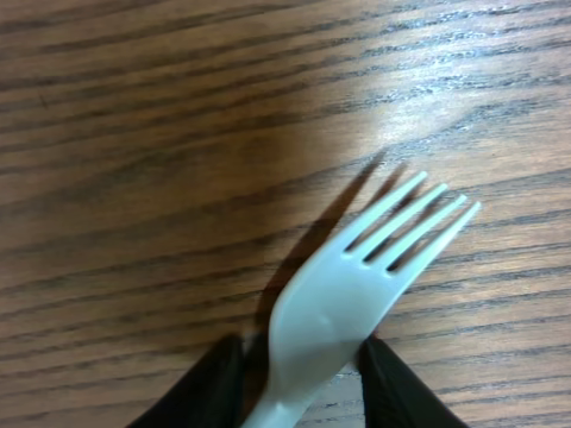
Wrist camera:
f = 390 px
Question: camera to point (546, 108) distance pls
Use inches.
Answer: 3 in.

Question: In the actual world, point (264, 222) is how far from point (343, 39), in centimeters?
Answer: 4 cm.

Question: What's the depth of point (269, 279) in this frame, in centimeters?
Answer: 9 cm.

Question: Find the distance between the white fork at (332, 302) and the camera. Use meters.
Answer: 0.09 m.

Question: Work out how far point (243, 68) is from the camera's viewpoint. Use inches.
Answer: 3 in.

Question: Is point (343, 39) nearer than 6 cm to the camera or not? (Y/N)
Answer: N.

